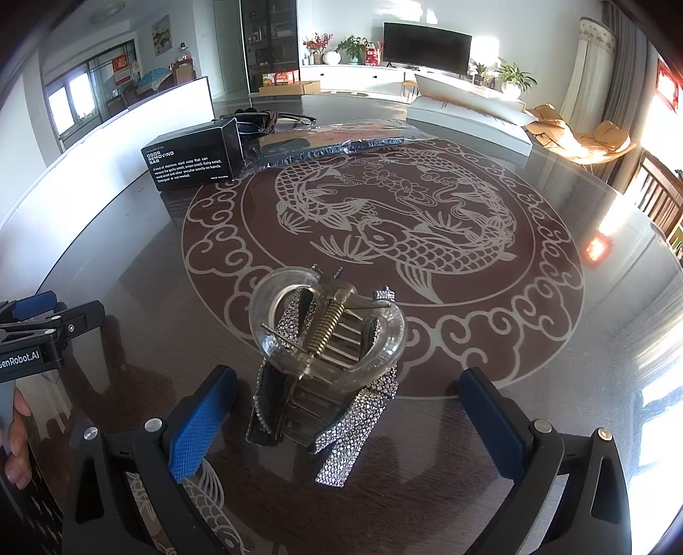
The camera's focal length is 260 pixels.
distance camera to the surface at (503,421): 3 inches
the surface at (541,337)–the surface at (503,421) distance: 3 inches
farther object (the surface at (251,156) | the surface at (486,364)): the surface at (251,156)
